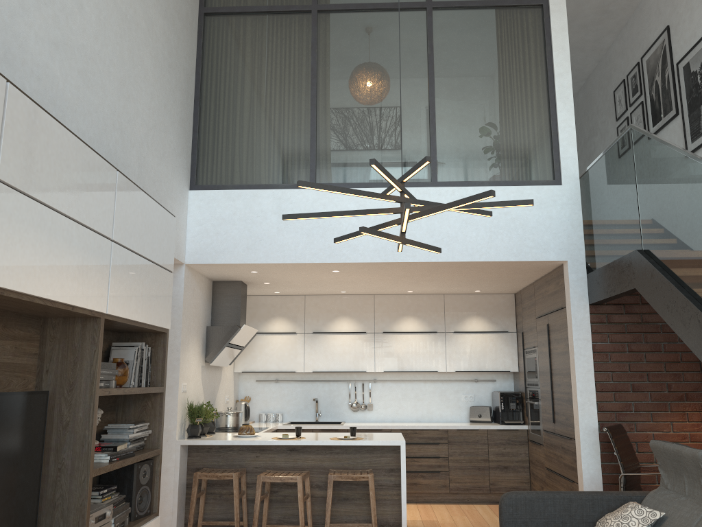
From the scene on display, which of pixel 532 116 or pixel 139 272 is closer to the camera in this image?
pixel 139 272

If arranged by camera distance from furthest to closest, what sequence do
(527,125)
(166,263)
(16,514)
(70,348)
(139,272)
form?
(527,125) > (166,263) > (139,272) > (70,348) > (16,514)

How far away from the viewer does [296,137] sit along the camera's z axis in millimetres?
5793

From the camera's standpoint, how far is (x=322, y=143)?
577cm

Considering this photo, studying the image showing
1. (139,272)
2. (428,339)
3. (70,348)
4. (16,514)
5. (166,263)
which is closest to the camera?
(16,514)

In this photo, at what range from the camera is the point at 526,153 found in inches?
223

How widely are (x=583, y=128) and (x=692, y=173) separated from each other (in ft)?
18.4

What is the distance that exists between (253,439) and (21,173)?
138 inches

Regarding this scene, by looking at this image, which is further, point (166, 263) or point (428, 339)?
point (428, 339)

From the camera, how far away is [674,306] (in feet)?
12.5

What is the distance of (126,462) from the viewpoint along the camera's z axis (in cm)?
341

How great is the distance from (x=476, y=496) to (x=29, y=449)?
5.27m

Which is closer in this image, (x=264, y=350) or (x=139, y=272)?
(x=139, y=272)

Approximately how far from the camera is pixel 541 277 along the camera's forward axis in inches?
246

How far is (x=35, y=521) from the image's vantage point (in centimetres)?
281

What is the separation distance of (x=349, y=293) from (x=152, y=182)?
10.6 feet

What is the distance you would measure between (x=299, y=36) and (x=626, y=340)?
4.16m

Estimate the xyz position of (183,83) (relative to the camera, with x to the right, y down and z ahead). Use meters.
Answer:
(-1.53, -1.64, 5.55)

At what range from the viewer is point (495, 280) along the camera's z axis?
255 inches

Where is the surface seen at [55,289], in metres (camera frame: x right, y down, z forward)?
(-1.28, 0.11, 2.64)

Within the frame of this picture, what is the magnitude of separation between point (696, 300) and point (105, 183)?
3.43 metres

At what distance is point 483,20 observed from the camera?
594 centimetres

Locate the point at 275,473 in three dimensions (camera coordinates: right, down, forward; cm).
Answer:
(-64, 177, 512)
